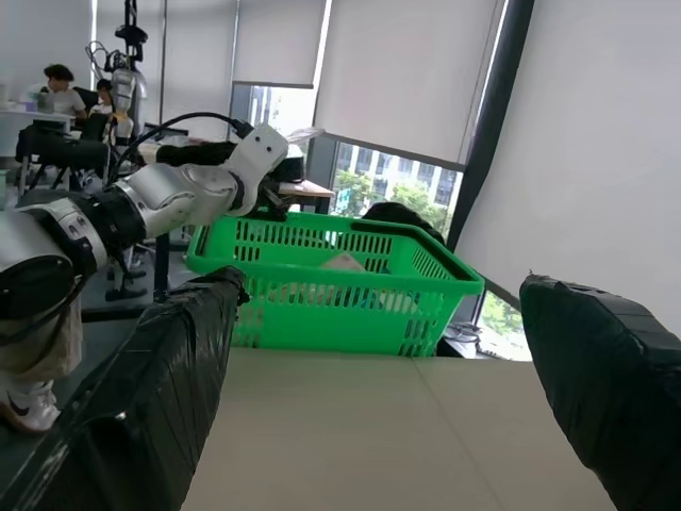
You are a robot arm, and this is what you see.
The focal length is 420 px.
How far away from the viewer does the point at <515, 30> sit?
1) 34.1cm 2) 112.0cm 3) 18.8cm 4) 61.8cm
2) 112.0cm
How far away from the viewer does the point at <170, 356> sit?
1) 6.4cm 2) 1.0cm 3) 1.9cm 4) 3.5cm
1) 6.4cm
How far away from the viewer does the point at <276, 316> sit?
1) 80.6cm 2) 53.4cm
2) 53.4cm
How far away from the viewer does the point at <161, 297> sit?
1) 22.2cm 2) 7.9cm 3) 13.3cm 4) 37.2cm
2) 7.9cm
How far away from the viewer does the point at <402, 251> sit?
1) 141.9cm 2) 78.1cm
2) 78.1cm
